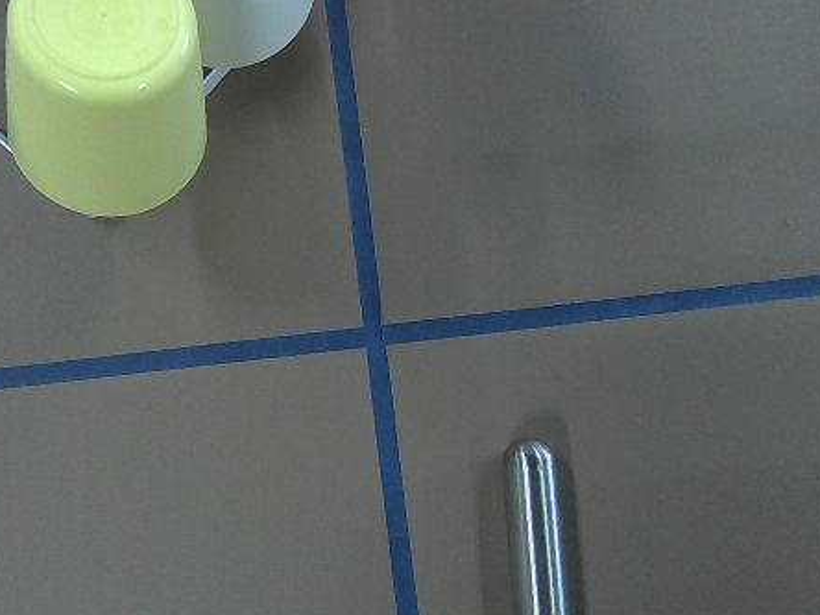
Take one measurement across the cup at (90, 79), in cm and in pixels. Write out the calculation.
Physical span ≈ 6.1 cm
Edges: (8, 84), (199, 73)
Apparent span = sqrt((199 - 8)^2 + (84 - 73)^2) = 191 px
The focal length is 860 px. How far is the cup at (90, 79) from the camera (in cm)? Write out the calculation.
Distance = focal length * physical span / apparent span = 860 * 6.1 / 191 = 27.5 cm
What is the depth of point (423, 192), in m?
0.417
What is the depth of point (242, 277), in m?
0.412
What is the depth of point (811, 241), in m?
0.415
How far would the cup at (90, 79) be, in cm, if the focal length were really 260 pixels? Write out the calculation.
Distance = focal length * physical span / apparent span = 260 * 6.1 / 191 = 8.3 cm
